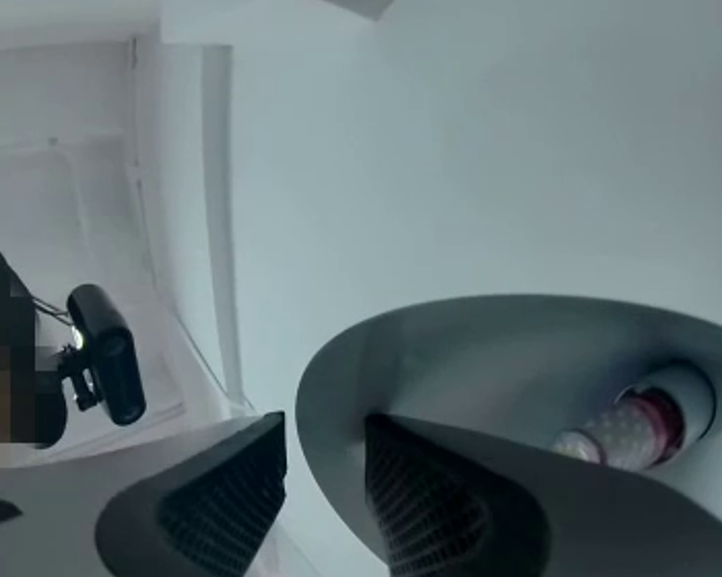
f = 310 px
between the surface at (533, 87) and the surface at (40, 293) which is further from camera I'd go with the surface at (40, 293).
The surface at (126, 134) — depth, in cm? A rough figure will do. I'd estimate 116 cm.
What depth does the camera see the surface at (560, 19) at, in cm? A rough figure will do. 20 cm.
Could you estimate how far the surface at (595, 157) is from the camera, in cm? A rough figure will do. I'd estimate 23 cm.
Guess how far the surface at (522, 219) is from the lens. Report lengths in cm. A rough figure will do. About 30 cm.
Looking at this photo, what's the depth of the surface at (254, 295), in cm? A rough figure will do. Roughly 81 cm from the viewpoint.
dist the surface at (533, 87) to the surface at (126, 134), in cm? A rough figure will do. I get 169 cm.
